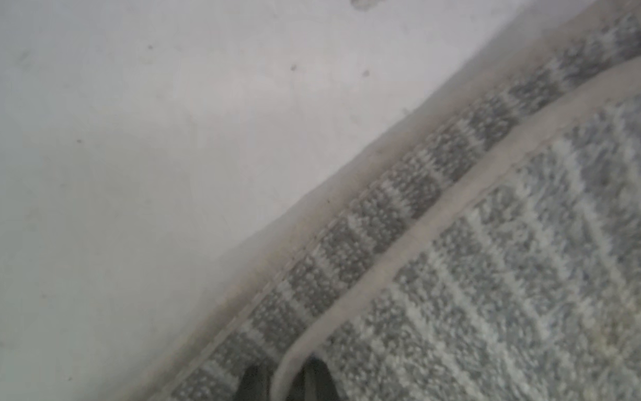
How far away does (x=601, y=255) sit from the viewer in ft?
0.337

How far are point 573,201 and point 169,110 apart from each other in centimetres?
10.2

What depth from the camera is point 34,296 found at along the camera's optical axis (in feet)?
0.250

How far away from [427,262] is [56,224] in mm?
92

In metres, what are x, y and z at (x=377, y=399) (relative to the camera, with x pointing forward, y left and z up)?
(0.098, -0.014, -0.048)

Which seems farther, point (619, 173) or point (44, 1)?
point (619, 173)

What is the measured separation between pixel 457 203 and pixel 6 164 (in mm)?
109

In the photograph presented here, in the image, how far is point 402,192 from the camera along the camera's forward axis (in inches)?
3.74

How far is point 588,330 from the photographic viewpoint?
10.6 centimetres

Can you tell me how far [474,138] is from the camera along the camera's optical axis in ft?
0.314

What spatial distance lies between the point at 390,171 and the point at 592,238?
0.053 meters

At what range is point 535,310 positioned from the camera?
0.102 meters

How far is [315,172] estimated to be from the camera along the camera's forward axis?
0.091 metres

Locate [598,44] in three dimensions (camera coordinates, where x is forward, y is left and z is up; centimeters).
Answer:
(9.9, -6.9, 3.7)

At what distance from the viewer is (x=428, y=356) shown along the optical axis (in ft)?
0.327

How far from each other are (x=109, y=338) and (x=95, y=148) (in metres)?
0.045

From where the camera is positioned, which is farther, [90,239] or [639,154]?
[639,154]

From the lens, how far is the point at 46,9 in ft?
0.223

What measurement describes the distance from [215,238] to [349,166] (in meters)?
0.038

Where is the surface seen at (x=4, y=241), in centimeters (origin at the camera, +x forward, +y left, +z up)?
(7.2, 7.4, -0.9)

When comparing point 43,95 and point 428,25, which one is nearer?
point 43,95
